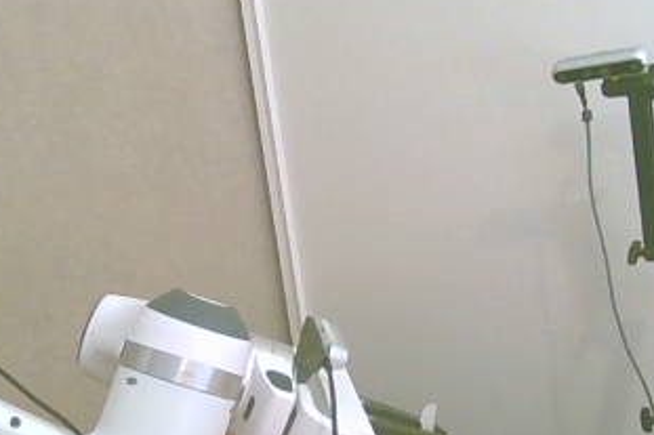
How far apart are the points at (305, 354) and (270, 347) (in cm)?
11.1
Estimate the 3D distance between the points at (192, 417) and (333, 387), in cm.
20.4
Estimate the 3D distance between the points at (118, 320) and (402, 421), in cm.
29.0
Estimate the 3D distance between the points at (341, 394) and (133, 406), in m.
0.230
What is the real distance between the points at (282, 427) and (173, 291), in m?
0.145
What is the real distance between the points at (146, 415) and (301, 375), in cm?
18.3
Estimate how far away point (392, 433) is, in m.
0.770
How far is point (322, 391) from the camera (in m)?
0.762
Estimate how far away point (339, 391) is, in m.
0.778
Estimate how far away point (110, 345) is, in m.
0.663
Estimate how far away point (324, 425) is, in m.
0.676
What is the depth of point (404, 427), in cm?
77.9
